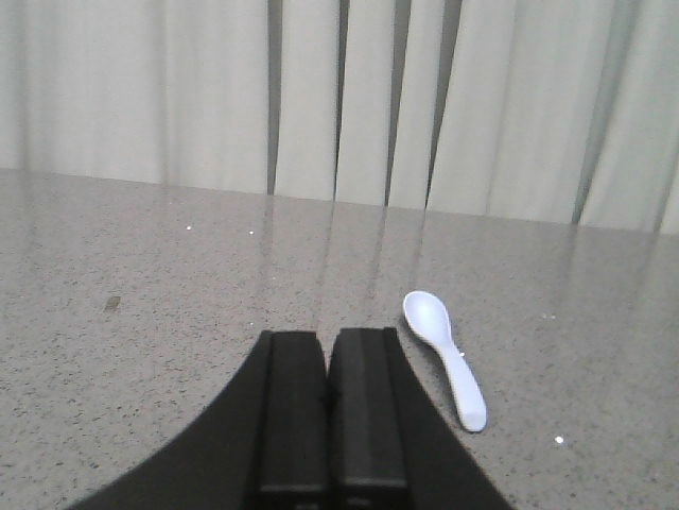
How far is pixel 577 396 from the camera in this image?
1.198 ft

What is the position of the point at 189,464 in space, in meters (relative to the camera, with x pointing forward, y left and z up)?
(0.067, 0.017, -0.029)

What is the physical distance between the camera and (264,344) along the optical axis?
10.3 cm

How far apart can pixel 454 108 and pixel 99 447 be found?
2.095ft

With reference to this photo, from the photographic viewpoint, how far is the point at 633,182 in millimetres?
786

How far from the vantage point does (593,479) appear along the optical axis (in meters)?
0.290

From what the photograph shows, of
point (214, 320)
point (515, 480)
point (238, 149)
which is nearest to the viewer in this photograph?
point (515, 480)

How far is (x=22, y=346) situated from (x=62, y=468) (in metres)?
0.130

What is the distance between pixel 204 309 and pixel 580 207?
62.5 centimetres

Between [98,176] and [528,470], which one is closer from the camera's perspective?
[528,470]

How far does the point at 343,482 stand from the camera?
71 mm

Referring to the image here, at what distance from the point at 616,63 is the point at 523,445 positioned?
642mm

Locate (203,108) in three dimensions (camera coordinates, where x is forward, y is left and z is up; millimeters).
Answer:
(796, 187, 189)

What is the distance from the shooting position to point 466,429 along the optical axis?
0.319m

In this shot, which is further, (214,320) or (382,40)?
(382,40)

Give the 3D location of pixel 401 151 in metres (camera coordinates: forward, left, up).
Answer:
(0.781, -0.111, 0.123)

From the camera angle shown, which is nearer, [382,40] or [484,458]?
[484,458]

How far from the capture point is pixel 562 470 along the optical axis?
0.968 ft

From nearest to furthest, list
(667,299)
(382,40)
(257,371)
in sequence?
(257,371) < (667,299) < (382,40)

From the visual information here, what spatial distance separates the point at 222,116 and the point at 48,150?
278 millimetres

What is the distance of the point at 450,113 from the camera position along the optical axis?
0.760 m

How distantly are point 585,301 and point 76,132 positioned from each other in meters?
0.730

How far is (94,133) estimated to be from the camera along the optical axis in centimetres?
80.1
